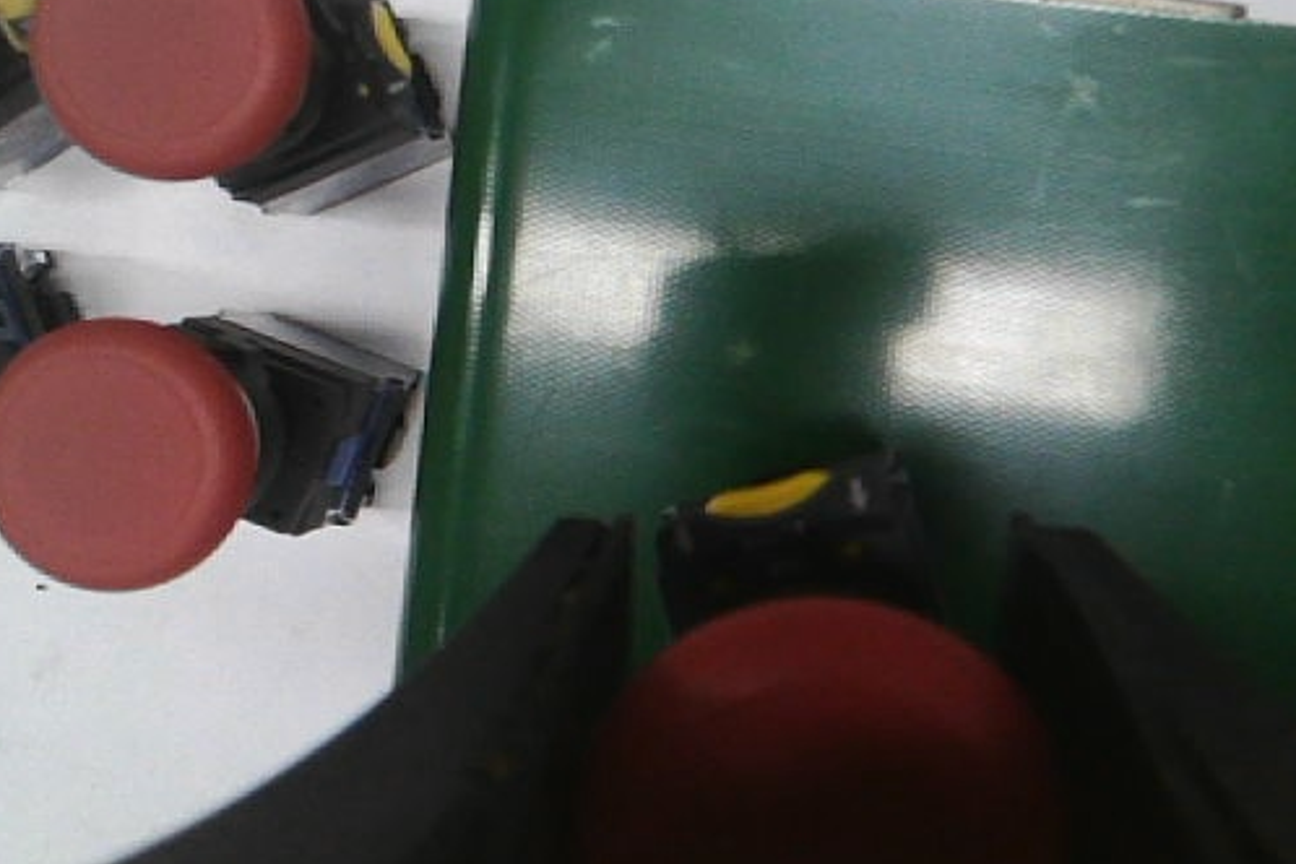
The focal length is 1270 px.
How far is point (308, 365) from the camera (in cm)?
21.8
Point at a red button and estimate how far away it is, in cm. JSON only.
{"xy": [823, 802], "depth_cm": 9.9}
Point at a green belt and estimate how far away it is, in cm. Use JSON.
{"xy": [1156, 352], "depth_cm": 18.7}
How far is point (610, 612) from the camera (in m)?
0.115
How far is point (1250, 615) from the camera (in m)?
0.187
